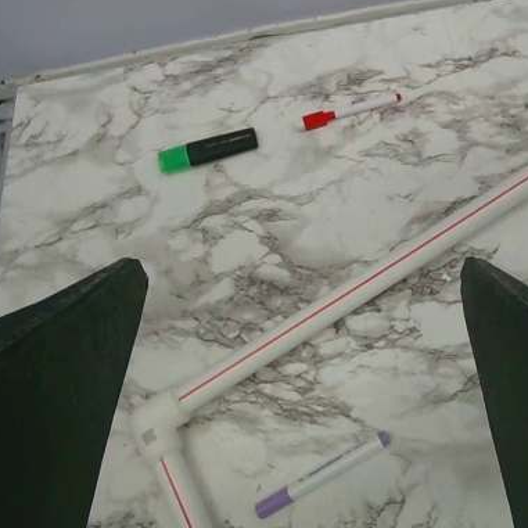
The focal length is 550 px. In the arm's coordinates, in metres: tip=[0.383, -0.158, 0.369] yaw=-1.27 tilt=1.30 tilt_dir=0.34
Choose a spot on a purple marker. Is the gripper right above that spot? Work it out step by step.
Purple marker: pixel (320, 474)
Where the gripper would land: (371, 389)
Gap right in the image: about -0.043 m
Gap up in the image: about -0.066 m
Image right, in the arm's axes = (cos(yaw), sin(yaw)) = (cos(-1.27), sin(-1.27)) = (0.296, -0.955)
Image up, in the arm's axes = (-sin(yaw), cos(yaw)) = (0.955, 0.296)
Move = gap right * image right + gap up * image up = -0.043 * (0.296, -0.955) + (-0.066) * (0.955, 0.296) = (-0.076, 0.022) m
Target = tip + move = (0.383, -0.158) + (-0.076, 0.022) = (0.307, -0.136) m
Length of the move = sqrt((-0.076)^2 + 0.022^2) = 0.079 m
Lined up (within 0.02 m)? 0.079 >= 0.02, so no
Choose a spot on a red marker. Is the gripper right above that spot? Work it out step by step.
Red marker: pixel (351, 111)
Where the gripper would land: (371, 389)
Gap right in the image: about -0.012 m
Gap up in the image: about 0.276 m
Image right, in the arm's axes = (cos(yaw), sin(yaw)) = (cos(-1.27), sin(-1.27)) = (0.296, -0.955)
Image up, in the arm's axes = (-sin(yaw), cos(yaw)) = (0.955, 0.296)
Move = gap right * image right + gap up * image up = -0.012 * (0.296, -0.955) + 0.276 * (0.955, 0.296) = (0.260, 0.093) m
Target = tip + move = (0.383, -0.158) + (0.260, 0.093) = (0.643, -0.065) m
Length of the move = sqrt(0.260^2 + 0.093^2) = 0.276 m
Lined up (within 0.02 m)? 0.276 >= 0.02, so no
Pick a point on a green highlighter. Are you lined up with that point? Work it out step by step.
Green highlighter: pixel (207, 151)
Where the gripper would land: (371, 389)
Gap right in the image: about -0.161 m
Gap up in the image: about 0.234 m
Image right, in the arm's axes = (cos(yaw), sin(yaw)) = (cos(-1.27), sin(-1.27)) = (0.296, -0.955)
Image up, in the arm's axes = (-sin(yaw), cos(yaw)) = (0.955, 0.296)
Move = gap right * image right + gap up * image up = -0.161 * (0.296, -0.955) + 0.234 * (0.955, 0.296) = (0.176, 0.223) m
Target = tip + move = (0.383, -0.158) + (0.176, 0.223) = (0.559, 0.065) m
Length of the move = sqrt(0.176^2 + 0.223^2) = 0.284 m
Lined up (within 0.02 m)? 0.284 >= 0.02, so no
